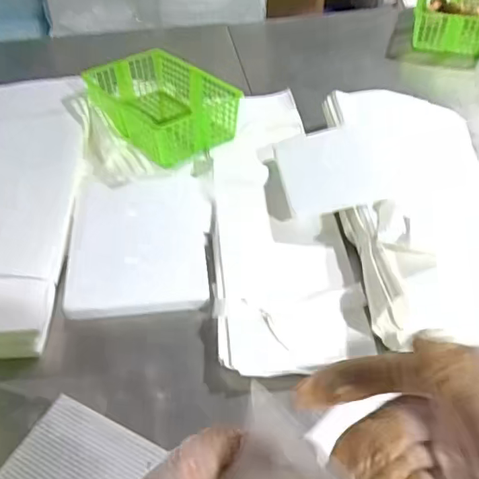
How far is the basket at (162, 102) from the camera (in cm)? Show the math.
Edges: (87, 69), (228, 141)
Actual span ≈ 35.3 cm
Span in pixels = √((228 − 87)² + (141 − 69)²) = 158 px
Focal length ≈ 520 px
Depth = focal length × actual span / span in pixels = 520 × 35.3 / 158 = 116.2 cm
